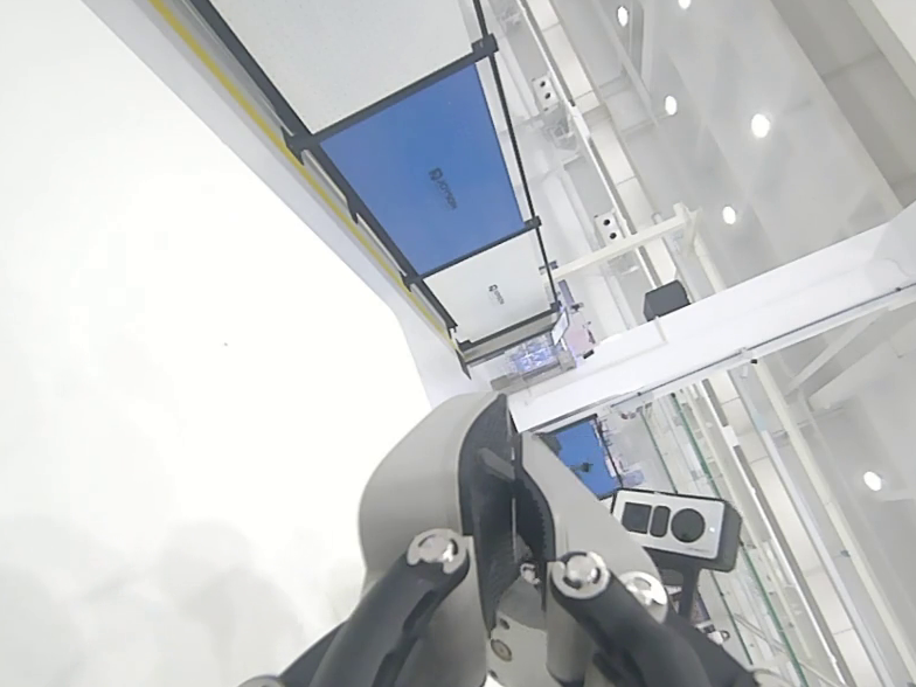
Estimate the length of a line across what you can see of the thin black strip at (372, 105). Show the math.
True size ≈ 81.9 cm
Endpoints: (290, 148), (496, 41)
Size in pixels = sqrt((496 - 290)^2 + (148 - 41)^2) = 232 px
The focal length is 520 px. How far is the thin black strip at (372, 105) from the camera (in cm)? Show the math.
Distance from the camera = focal length * true size / size in pixels = 520 * 81.9 / 232 = 183.6 cm
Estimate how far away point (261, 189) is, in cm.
45.0
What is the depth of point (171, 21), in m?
1.47
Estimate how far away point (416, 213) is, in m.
2.35
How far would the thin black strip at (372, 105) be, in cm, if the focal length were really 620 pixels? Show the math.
Distance from the camera = focal length * true size / size in pixels = 620 * 81.9 / 232 = 218.9 cm
